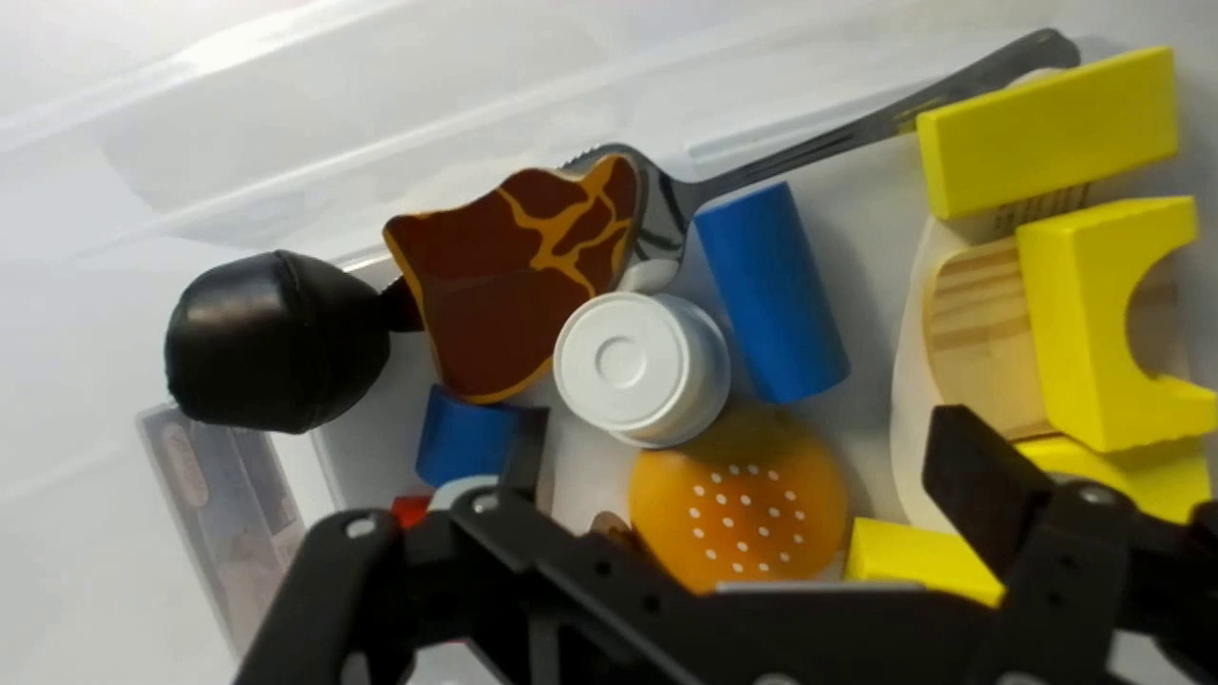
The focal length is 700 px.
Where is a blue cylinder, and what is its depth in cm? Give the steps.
Position in the image: (773, 289)
Edge pixels: (738, 198), (805, 398)
Span in pixels = √((805 - 738)² + (398 - 198)²) = 211 px
Real span ≈ 6.0 cm
Distance from the camera = focal length × real span / span in pixels = 700 × 6.0 / 211 = 19.9 cm
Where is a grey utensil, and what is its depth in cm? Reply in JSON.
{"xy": [856, 134], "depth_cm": 21.1}
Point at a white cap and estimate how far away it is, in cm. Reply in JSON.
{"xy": [619, 362], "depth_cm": 18.6}
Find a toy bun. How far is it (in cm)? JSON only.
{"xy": [733, 524], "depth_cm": 21.7}
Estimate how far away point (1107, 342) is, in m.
0.17
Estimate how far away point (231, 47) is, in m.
0.23
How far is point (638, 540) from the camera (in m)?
0.23
